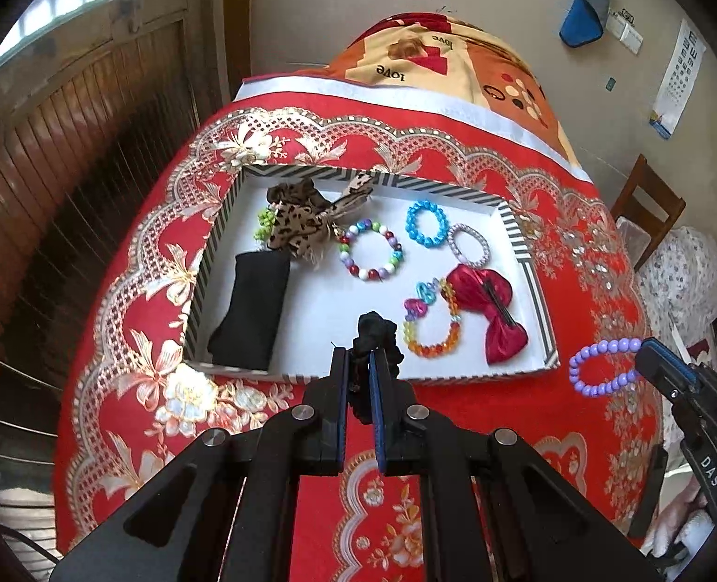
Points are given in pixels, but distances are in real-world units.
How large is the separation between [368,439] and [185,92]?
705 mm

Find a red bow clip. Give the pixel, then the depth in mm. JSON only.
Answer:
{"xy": [493, 307], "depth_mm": 265}

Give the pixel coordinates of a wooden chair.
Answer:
(649, 208)

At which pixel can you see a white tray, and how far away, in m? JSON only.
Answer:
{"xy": [314, 311], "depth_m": 0.255}

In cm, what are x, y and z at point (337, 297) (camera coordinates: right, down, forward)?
(-2.0, 0.6, 26.5)

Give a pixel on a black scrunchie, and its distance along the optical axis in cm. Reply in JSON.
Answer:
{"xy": [374, 331], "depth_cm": 13.7}

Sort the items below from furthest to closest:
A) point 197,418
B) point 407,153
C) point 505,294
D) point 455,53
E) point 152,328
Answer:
point 455,53 → point 407,153 → point 505,294 → point 152,328 → point 197,418

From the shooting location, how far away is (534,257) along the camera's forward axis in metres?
0.341

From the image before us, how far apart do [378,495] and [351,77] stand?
1.835ft

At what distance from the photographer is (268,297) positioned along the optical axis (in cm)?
22.5

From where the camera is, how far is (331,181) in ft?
1.040

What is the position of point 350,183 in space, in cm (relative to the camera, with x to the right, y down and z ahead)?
(-0.9, -12.6, 32.0)

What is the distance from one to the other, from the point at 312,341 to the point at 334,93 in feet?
1.250

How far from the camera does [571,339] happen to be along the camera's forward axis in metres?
0.286

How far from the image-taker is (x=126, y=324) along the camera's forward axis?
0.216 metres

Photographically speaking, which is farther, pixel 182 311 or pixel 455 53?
pixel 455 53

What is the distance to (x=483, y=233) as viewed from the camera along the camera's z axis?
0.340 meters

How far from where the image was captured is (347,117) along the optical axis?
0.374 meters

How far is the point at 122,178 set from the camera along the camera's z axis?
1.121ft

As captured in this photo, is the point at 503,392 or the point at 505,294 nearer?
the point at 503,392

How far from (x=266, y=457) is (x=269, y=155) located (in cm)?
38.8

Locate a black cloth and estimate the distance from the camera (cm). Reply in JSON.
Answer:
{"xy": [251, 307], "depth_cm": 21.5}

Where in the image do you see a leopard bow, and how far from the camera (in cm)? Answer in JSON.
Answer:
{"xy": [295, 218], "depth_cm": 24.0}
